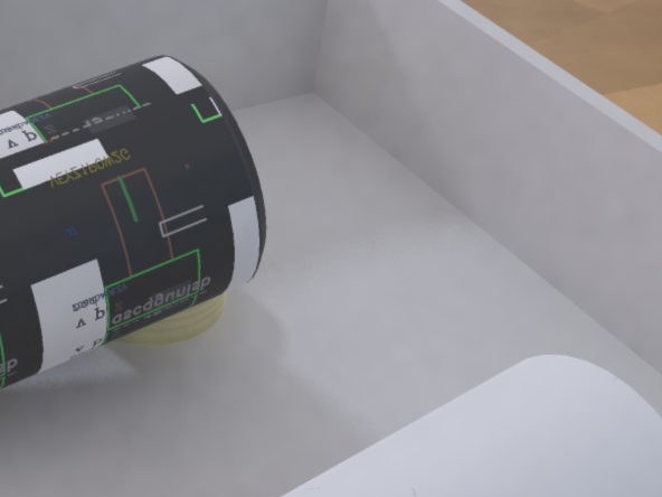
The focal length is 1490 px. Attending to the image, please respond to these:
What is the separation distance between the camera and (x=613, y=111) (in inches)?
19.63

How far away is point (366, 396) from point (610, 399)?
5.10 inches

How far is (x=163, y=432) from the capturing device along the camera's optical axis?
445 millimetres

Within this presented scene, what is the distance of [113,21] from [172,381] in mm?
150

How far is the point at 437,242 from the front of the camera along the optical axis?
550 millimetres

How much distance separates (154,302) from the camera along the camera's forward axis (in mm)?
421

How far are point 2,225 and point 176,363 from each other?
0.10 metres

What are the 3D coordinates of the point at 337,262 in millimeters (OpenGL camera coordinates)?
(2, -5, -530)

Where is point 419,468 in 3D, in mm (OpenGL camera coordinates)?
(20, -49, -336)

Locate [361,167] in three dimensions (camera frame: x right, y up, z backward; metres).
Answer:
(0.012, 0.032, -0.584)

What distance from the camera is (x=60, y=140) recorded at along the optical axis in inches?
15.91

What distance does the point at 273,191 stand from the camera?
561 millimetres

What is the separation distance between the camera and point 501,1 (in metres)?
0.74

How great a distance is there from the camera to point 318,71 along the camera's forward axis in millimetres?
621

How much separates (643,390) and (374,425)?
96 millimetres

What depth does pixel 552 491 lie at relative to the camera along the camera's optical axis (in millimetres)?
335
